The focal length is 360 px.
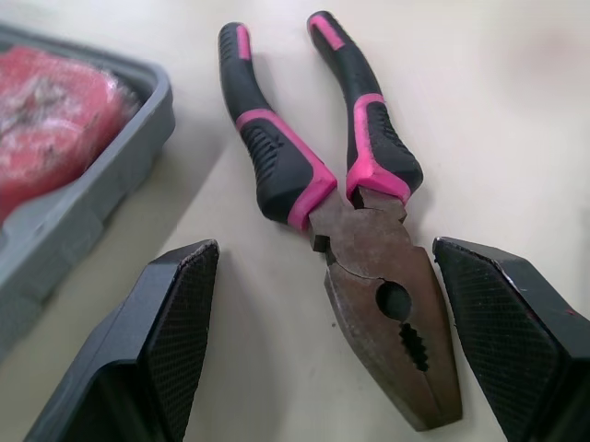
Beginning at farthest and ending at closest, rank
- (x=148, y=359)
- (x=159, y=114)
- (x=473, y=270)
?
(x=159, y=114) > (x=473, y=270) > (x=148, y=359)

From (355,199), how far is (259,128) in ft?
0.121

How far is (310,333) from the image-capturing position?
0.096 m

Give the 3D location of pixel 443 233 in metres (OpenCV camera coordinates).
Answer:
(0.047, 0.004, 0.115)

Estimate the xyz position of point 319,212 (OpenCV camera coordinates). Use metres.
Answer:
(0.006, -0.002, 0.100)

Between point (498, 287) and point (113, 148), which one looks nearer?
point (498, 287)

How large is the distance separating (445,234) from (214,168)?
3.11 inches

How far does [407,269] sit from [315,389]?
1.47 inches

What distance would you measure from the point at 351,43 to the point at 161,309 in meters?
0.120

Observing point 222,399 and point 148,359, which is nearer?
point 148,359

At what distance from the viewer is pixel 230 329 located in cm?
9.5

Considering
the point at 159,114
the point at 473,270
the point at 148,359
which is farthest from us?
the point at 159,114

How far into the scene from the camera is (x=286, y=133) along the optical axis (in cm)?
11.0

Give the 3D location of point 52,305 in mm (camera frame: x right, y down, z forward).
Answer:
(-65, 23, 95)

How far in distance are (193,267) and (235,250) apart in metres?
0.028

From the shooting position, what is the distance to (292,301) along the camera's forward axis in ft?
0.329

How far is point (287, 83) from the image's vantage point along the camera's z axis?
0.479ft

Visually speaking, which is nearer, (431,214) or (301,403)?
(301,403)

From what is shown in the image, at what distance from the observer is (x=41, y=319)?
0.093m

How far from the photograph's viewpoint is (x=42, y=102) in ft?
0.338

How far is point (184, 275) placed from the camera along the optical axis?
7.4cm

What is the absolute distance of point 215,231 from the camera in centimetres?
11.0

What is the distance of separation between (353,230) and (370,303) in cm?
2.0
